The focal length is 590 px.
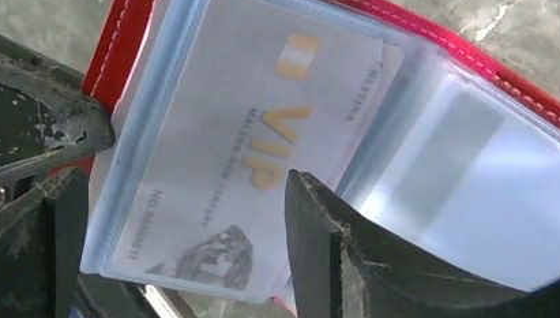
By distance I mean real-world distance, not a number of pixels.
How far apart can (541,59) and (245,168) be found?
0.08 meters

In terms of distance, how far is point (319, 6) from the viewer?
0.14 meters

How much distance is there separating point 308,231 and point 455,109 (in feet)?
0.21

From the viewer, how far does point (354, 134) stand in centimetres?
16.4

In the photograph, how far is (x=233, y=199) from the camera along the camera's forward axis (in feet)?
0.54

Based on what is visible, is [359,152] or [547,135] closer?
[547,135]

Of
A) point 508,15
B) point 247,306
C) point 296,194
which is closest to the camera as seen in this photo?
point 296,194

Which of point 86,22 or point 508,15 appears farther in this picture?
point 86,22

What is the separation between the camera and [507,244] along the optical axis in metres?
0.16

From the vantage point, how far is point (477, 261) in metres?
0.16

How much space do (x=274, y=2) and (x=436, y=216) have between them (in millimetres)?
74

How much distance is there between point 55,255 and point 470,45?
0.11m

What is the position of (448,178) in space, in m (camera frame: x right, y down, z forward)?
(0.044, 0.005, 0.163)

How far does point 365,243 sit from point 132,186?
0.08 m

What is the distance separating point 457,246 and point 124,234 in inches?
3.52

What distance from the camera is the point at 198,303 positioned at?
0.799 ft

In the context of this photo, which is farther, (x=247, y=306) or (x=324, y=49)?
(x=247, y=306)

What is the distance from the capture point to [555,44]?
0.15m

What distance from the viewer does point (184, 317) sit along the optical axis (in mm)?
250

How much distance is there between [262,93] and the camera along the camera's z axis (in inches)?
5.83

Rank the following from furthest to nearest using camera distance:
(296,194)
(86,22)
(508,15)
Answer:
(86,22), (508,15), (296,194)

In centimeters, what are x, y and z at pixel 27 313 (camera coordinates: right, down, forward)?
(-4.3, 2.6, 9.8)

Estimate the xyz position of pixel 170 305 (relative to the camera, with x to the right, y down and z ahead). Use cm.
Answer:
(-4.7, 6.2, 25.5)
